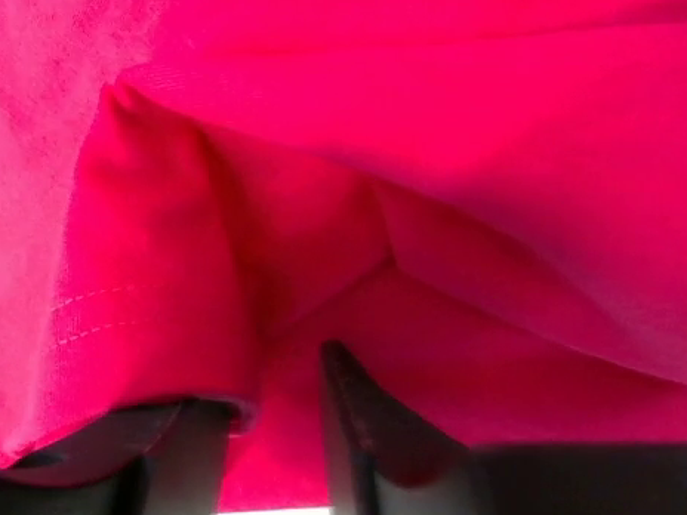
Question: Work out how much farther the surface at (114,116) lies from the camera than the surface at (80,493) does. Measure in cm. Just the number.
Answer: 8.4

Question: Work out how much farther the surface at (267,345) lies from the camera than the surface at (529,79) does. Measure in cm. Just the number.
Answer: 3.6

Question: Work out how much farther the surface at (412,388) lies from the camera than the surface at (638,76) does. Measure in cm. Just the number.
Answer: 3.1

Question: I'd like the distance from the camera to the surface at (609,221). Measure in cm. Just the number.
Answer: 11.0

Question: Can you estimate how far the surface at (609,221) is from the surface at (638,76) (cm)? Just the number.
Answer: 2.6

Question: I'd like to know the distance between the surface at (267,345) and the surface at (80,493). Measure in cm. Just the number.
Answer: 10.3

